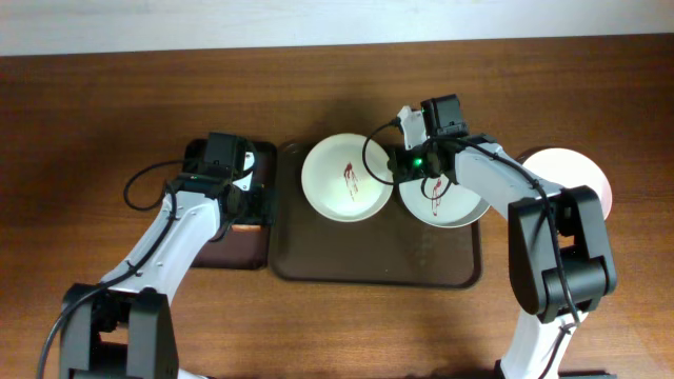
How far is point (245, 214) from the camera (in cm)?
80.2
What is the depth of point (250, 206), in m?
0.803
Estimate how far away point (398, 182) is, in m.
0.861
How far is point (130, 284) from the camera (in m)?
0.462
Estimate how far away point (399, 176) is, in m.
0.854
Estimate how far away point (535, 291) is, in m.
0.503
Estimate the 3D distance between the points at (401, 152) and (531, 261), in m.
0.395
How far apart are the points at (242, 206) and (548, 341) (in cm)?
46.9
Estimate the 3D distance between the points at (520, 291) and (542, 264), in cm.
5.3
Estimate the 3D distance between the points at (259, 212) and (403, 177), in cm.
26.1
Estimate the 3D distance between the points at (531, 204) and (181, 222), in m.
0.388
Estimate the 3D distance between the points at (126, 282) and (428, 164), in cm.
52.8
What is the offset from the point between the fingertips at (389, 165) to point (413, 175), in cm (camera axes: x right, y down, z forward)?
3.3, 2.2, -9.4
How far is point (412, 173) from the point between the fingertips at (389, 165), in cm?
10.3
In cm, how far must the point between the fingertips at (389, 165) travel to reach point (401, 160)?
10.6
